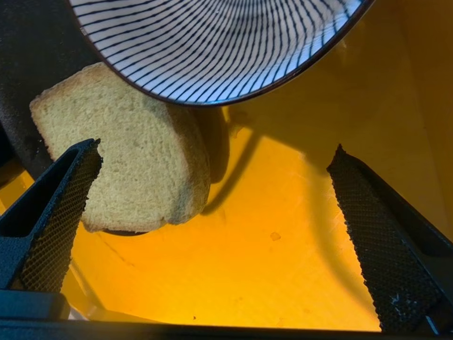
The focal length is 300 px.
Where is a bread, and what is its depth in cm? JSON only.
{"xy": [128, 155], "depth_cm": 16.7}
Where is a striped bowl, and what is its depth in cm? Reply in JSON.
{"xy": [212, 46], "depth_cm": 12.5}
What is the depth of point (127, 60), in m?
0.12
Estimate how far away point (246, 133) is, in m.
0.16
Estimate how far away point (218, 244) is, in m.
0.20
